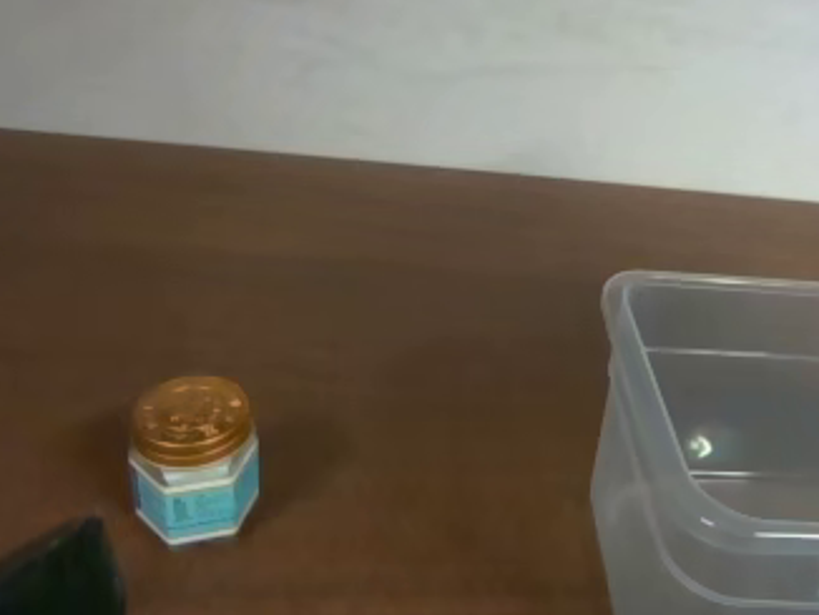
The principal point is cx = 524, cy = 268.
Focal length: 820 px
Query: Position of the jar w.r.t. the fingertips, camera axes x right, y down, z forward, in centimetres.
Result: -11.0, 2.4, 18.1
